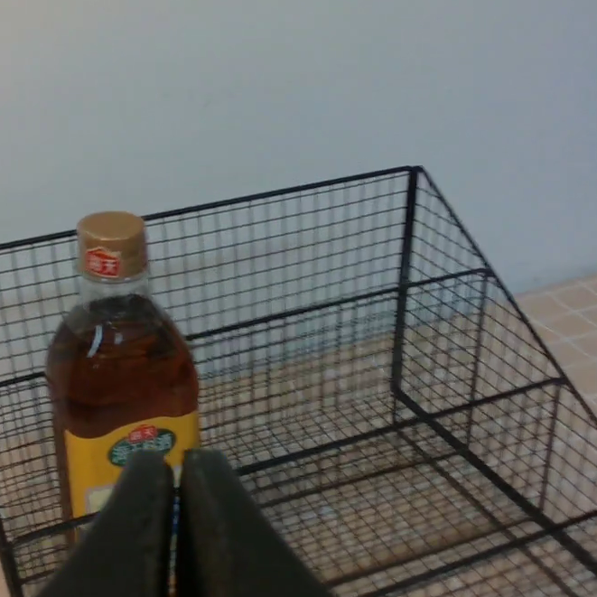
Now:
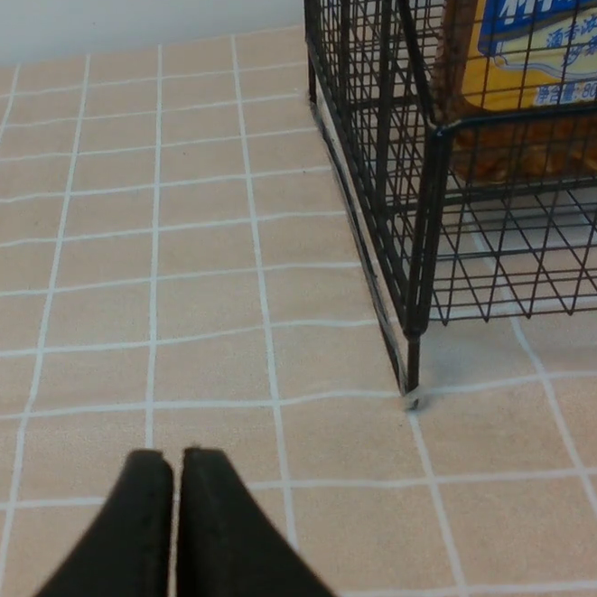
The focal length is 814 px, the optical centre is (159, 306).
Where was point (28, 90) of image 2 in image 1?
out of view
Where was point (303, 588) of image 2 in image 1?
on the gripper
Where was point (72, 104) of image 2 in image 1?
out of view
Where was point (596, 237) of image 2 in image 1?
out of view
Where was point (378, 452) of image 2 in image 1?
out of view
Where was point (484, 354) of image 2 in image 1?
out of view
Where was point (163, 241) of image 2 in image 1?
out of view
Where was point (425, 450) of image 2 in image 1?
out of view
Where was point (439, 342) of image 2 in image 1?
out of view
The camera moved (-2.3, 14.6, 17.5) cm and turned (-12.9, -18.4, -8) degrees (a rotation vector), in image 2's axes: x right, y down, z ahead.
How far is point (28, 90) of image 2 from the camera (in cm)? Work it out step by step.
Same point in image 1: out of view, so can't triangulate
Depth ≈ 55.9 cm
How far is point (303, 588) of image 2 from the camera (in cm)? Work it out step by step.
Same point in image 1: it moves with the camera, so can't triangulate
Depth ≈ 8.0 cm
